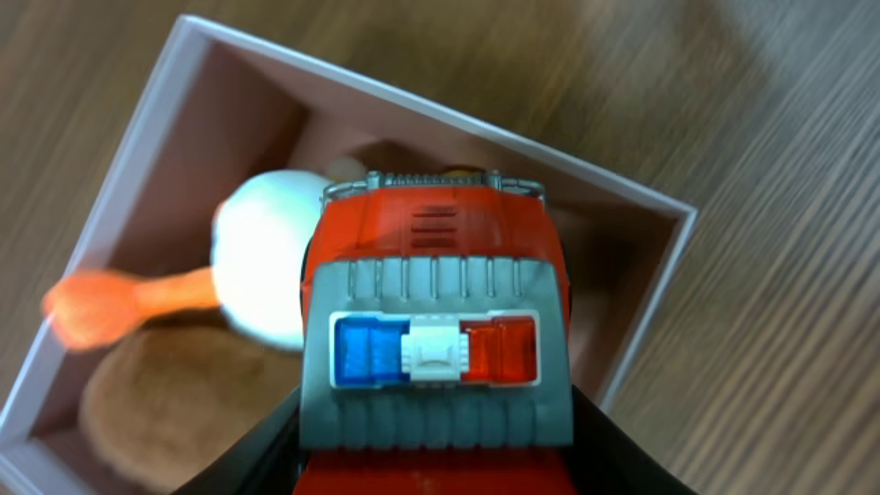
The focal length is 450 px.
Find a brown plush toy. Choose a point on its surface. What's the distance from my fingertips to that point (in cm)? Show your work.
Where the fingertips would meet: at (436, 406), depth: about 9.5 cm
Brown plush toy: at (184, 387), depth: about 15.8 cm
Ahead = object depth - fingertip depth = 15.8 - 9.5 = 6.3 cm
Right of the fingertips: about -9.0 cm
Down from the fingertips: about 1.6 cm
Distance = sqrt(ahead^2 + right^2 + down^2) = sqrt(6.3^2 + (-9.0)^2 + 1.6^2) = 11.1 cm
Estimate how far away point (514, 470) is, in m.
0.070
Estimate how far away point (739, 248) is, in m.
0.193
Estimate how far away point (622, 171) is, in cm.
20.8
